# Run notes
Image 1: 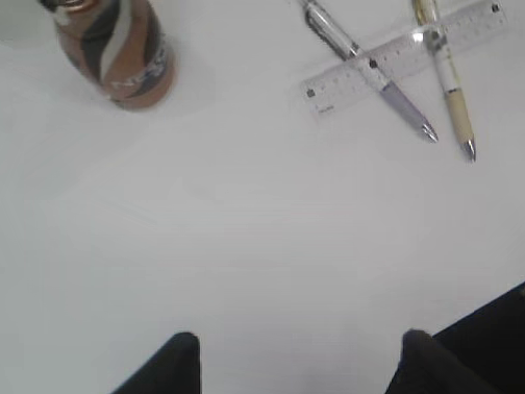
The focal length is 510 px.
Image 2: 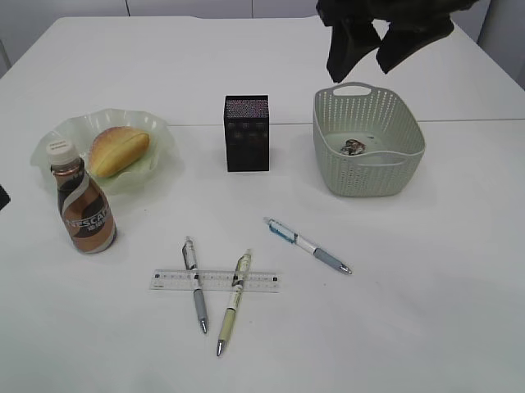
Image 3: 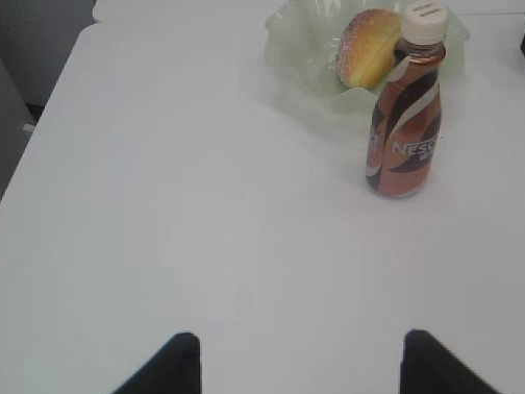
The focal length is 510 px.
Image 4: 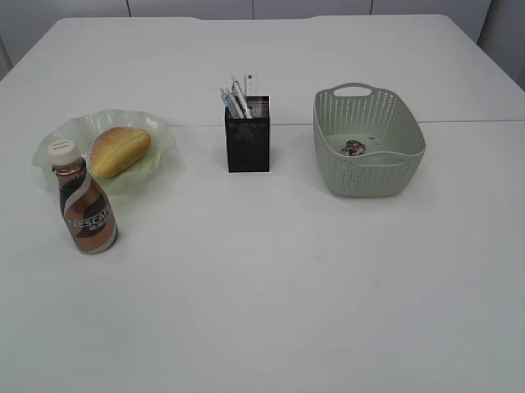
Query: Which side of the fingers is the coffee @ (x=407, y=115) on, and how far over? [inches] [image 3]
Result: 3.4 inches to the right
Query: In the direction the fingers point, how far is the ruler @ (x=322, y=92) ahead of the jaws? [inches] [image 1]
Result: 11.2 inches
